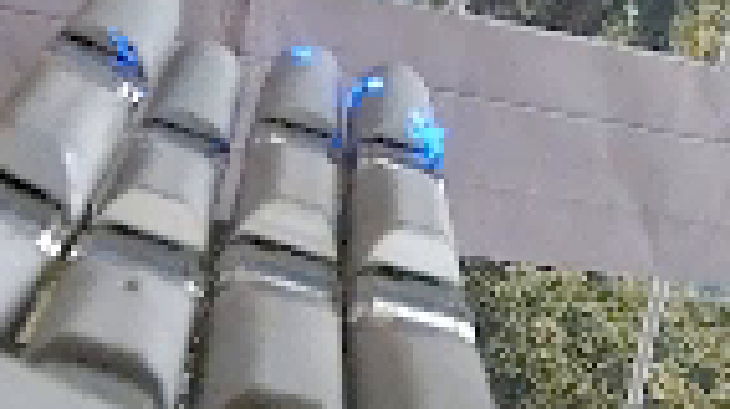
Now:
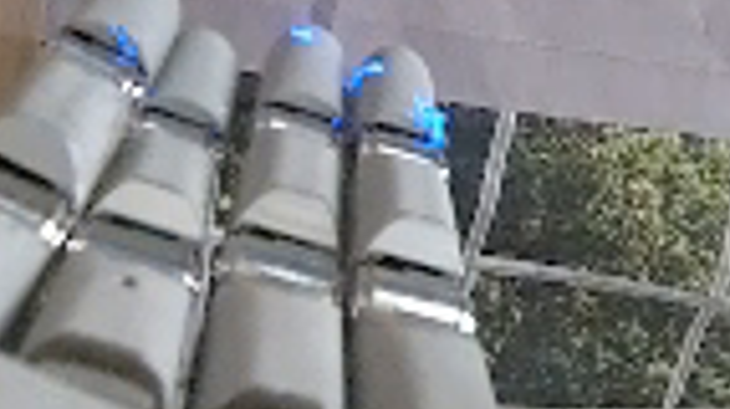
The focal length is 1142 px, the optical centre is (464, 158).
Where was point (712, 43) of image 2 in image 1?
[619, 180]
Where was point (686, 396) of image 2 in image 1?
out of view
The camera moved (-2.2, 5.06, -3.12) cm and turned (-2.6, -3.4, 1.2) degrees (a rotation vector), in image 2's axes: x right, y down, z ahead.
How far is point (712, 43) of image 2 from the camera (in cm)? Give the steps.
Match in image 1: (619, 180)
Lens distortion: small, but non-square pixels can throw off triangulation
Depth ≈ 81.1 cm
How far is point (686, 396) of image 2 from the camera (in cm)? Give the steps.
Match in image 1: out of view, so can't triangulate
Depth ≈ 92.8 cm
